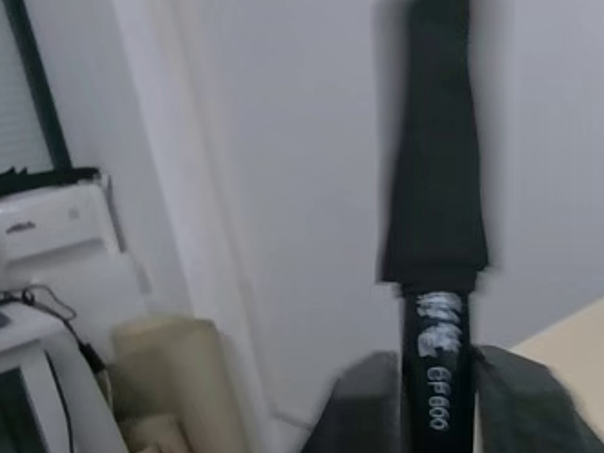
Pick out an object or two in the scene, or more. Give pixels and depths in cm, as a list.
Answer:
- red marker (432, 197): 9.7 cm

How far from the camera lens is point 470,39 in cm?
10.5

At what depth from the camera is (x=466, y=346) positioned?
92 mm

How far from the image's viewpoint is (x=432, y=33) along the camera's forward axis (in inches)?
4.07

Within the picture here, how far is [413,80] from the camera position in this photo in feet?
0.34

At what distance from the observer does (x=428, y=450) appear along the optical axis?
0.281 ft

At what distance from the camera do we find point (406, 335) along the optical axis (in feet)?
0.31

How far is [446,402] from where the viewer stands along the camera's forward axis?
8.8cm

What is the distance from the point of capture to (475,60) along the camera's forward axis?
10.5 centimetres
